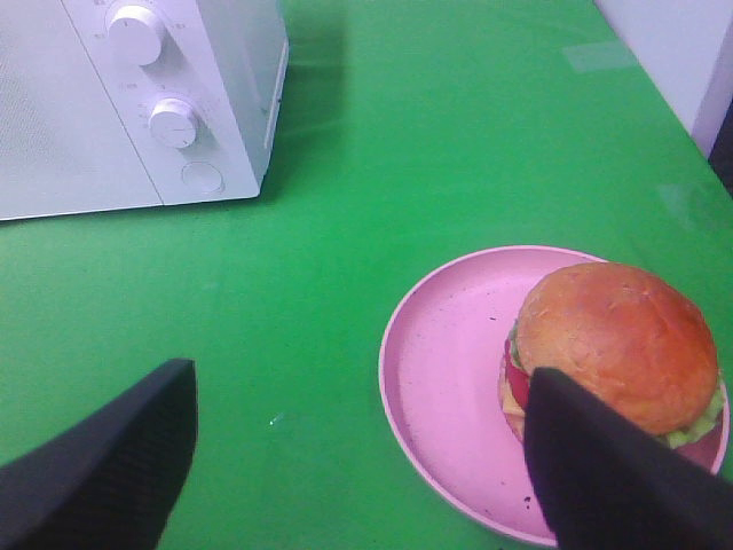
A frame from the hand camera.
Query: How far across, left or right, is the small round button @ (199, 177) from the jaws? Measure in centimetres. Return JSON. Count left as positive.
Result: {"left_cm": 13.9}
Query: How far to the left or right of where the gripper is pointing is the round pink plate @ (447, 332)? Measure in centimetres. Return JSON. Positive means left.
Result: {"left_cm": -6.3}
Query: what's the forward distance to the small round button @ (199, 177) from the fingertips along the gripper's axis
Measure in centimetres. Return JSON.
Result: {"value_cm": 39.9}
Query: find the forward offset of the round pink plate from the fingertips along the gripper's axis
Measure in centimetres. Return JSON.
Result: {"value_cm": 26.3}
